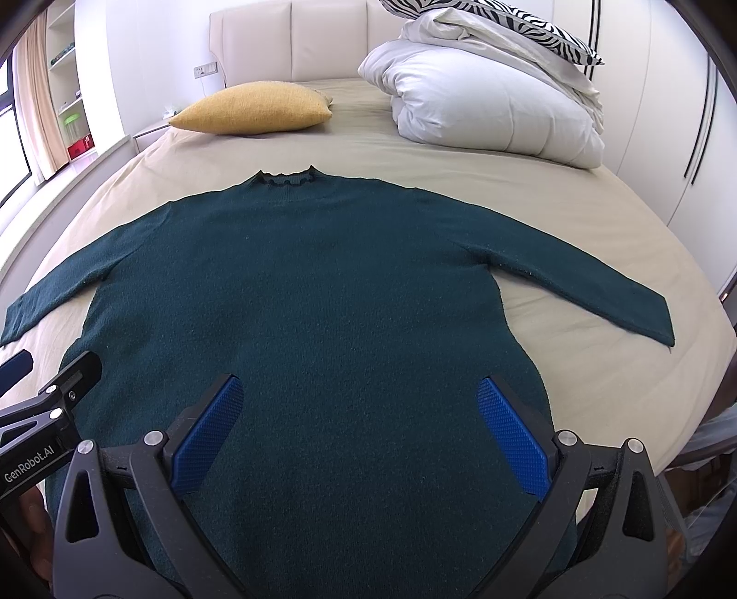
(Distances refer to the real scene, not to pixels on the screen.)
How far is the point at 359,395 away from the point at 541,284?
23.9 centimetres

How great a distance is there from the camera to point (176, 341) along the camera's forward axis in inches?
8.76

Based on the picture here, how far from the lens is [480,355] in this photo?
220 mm

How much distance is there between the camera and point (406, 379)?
0.209 m

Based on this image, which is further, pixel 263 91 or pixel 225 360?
pixel 263 91

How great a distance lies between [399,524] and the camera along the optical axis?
13.7 cm

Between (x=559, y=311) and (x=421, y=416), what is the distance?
7.87 inches

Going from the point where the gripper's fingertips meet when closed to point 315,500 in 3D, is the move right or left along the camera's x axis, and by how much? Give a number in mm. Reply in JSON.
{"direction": "left", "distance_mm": 30}

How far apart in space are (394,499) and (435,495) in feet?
0.092

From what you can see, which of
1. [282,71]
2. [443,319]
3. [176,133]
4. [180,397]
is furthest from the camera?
[282,71]

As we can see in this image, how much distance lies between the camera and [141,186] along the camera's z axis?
0.443 metres

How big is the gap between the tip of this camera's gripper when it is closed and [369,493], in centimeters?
9.4

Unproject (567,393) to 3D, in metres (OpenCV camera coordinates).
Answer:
(0.187, 0.088, 0.195)

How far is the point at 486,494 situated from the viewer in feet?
0.481

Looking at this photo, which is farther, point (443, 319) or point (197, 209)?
point (197, 209)

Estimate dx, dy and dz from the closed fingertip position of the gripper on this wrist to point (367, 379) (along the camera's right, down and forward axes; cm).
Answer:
(0.4, 2.7, 8.0)

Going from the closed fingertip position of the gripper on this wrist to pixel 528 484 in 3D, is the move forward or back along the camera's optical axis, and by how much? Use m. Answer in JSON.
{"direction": "back", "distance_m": 0.068}

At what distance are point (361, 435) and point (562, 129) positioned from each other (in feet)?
2.443

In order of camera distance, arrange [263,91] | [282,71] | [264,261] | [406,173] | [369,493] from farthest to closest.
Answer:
[282,71] > [263,91] > [406,173] > [264,261] > [369,493]

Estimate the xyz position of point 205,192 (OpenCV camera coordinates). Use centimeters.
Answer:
(-25.5, -16.8, 39.6)

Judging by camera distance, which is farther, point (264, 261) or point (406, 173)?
point (406, 173)

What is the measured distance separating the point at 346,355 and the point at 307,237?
0.525 ft

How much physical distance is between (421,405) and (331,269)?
0.160m

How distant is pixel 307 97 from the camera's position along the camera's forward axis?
568 mm

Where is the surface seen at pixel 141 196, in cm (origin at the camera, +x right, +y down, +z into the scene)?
(-43.0, -19.2, 40.8)

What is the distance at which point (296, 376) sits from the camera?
21.0cm

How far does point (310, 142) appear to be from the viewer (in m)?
0.543
